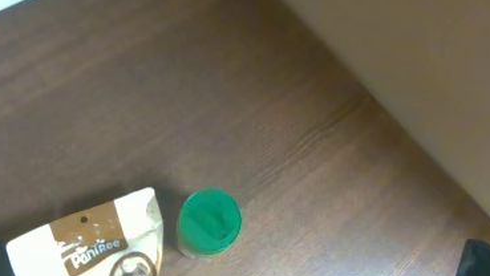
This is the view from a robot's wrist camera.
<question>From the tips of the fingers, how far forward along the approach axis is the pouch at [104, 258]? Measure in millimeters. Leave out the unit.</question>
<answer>280</answer>
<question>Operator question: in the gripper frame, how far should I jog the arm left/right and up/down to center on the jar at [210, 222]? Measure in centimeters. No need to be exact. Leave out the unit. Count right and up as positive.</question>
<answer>-3, -23</answer>
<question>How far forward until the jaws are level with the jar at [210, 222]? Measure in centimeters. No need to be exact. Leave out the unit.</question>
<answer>29</answer>
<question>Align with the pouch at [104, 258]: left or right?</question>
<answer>left</answer>
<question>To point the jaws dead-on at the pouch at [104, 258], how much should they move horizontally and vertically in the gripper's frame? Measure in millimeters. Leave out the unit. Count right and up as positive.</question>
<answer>-146, -271</answer>
